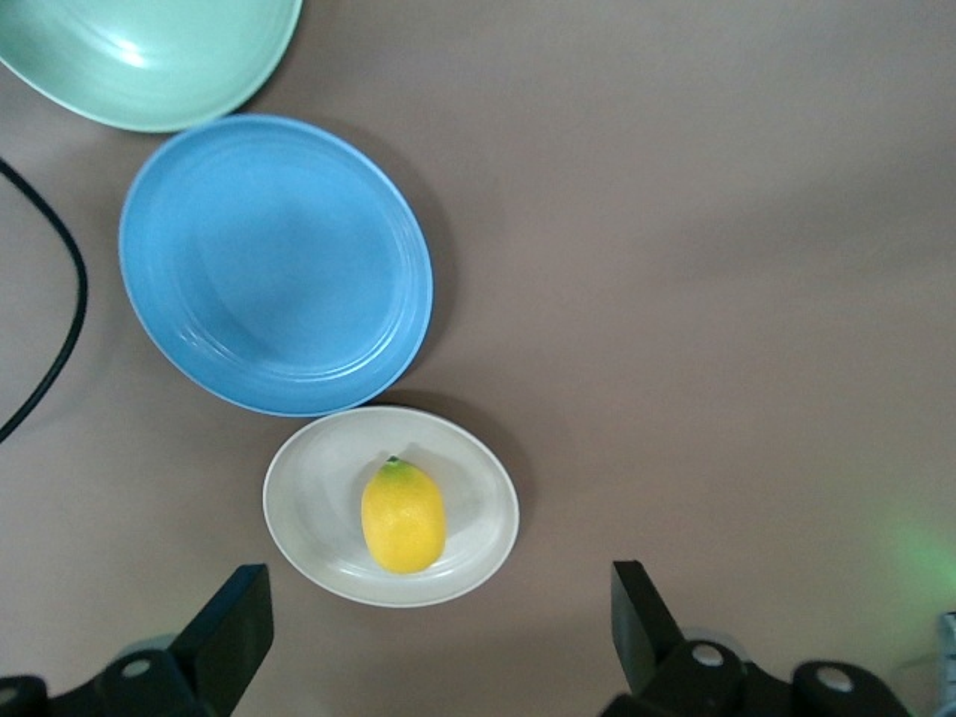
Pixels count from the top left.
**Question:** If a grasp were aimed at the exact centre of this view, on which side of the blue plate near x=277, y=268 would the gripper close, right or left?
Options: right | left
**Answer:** right

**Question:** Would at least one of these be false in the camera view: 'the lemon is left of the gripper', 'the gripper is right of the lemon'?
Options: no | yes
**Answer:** no

